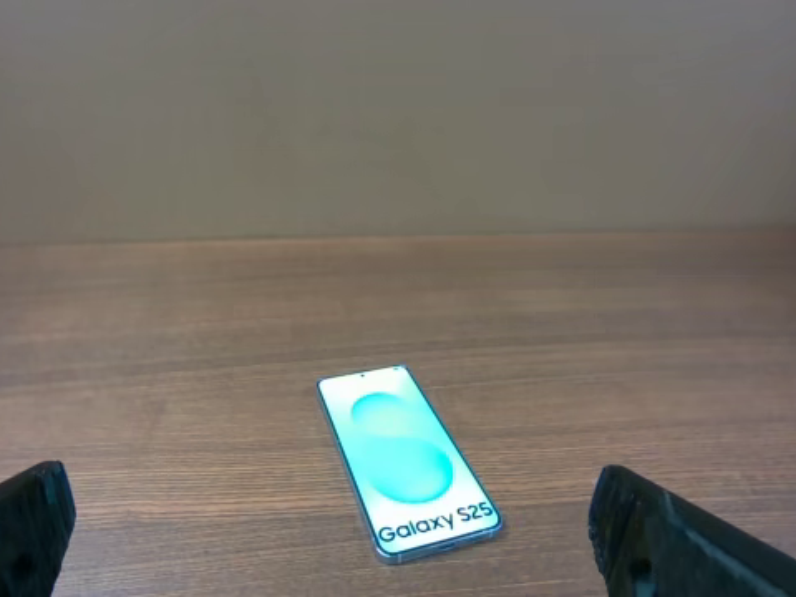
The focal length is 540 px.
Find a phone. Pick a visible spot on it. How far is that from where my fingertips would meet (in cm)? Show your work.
Where the fingertips would meet: pixel (335, 491), depth ≈ 9.5 cm
Phone: pixel (430, 513), depth ≈ 28.5 cm
Forward = object depth - fingertip depth = 28.5 - 9.5 = 19.0 cm
Right of the fingertips ≈ 4.8 cm
Down from the fingertips ≈ 7.9 cm
Distance = √(forward² + right² + down²) = √(19.0² + 4.8² + 7.9²) = 21.1 cm
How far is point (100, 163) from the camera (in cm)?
56.4
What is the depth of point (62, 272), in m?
0.539
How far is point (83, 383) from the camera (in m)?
0.388
